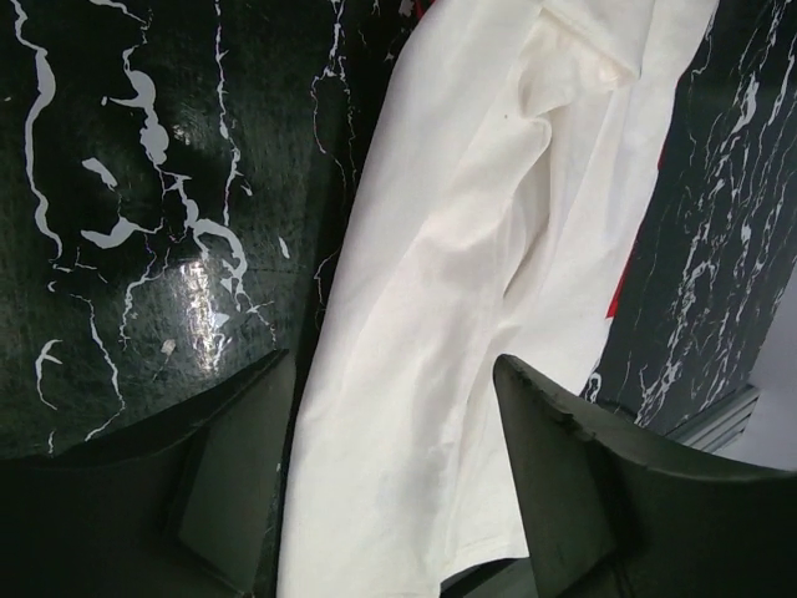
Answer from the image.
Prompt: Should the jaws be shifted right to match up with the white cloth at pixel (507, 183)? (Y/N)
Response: Y

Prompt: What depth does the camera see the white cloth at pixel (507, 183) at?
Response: The white cloth at pixel (507, 183) sits about 23.8 cm away.

